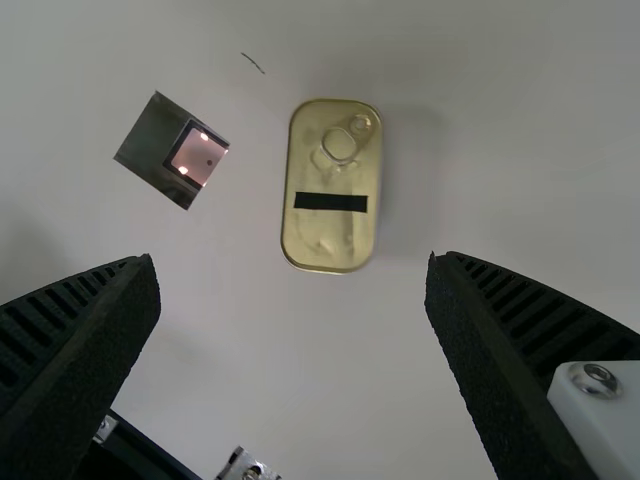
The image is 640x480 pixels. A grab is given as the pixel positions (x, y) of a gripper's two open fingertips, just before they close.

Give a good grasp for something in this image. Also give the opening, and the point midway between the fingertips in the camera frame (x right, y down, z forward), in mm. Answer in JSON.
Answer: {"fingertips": [[276, 189], [395, 194]], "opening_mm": 76, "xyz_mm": [9, -31, 252]}

